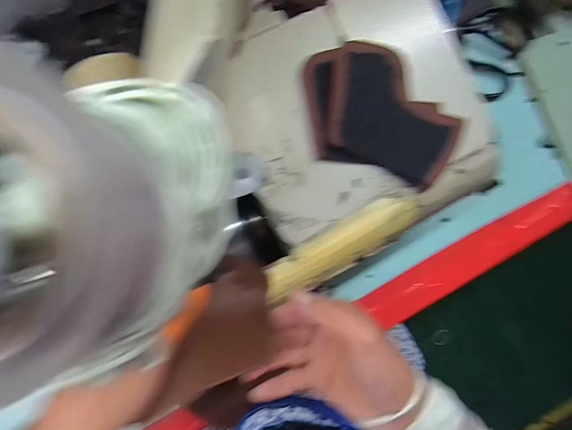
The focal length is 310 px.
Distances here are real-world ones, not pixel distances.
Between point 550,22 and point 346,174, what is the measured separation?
0.40 metres

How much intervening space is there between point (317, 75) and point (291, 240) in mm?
141

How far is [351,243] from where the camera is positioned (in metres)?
0.28

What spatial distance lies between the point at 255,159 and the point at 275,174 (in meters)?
0.02

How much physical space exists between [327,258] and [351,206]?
50 millimetres

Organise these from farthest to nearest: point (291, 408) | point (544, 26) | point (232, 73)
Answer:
1. point (544, 26)
2. point (291, 408)
3. point (232, 73)

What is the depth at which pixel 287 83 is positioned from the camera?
0.27 metres

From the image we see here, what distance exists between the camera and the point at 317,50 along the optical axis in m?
0.27

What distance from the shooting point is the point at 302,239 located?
0.888 feet

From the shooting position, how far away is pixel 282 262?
27.2 cm

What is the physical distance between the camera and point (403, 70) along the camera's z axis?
27.7cm

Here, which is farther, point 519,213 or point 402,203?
point 519,213

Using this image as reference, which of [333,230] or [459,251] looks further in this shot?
[459,251]

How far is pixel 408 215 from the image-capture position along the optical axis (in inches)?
11.26

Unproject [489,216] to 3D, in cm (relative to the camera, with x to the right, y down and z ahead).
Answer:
(28.7, 0.2, 44.3)

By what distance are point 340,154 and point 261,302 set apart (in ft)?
0.47

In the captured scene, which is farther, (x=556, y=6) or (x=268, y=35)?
(x=556, y=6)

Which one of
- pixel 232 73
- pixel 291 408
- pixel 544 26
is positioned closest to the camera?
pixel 232 73

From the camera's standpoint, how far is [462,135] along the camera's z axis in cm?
27.8

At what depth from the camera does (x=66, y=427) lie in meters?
0.17

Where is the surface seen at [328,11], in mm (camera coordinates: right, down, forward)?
(38, -178, 276)

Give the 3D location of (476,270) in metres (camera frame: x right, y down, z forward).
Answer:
(0.263, 0.076, 0.436)

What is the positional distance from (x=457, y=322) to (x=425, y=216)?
185.1 cm
